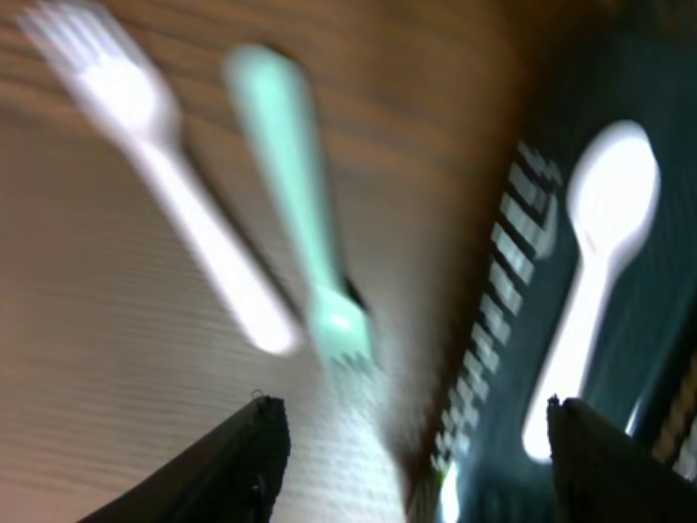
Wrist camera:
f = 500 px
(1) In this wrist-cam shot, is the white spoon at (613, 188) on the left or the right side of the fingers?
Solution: right
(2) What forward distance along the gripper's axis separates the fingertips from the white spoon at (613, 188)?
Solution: 140 mm ahead.
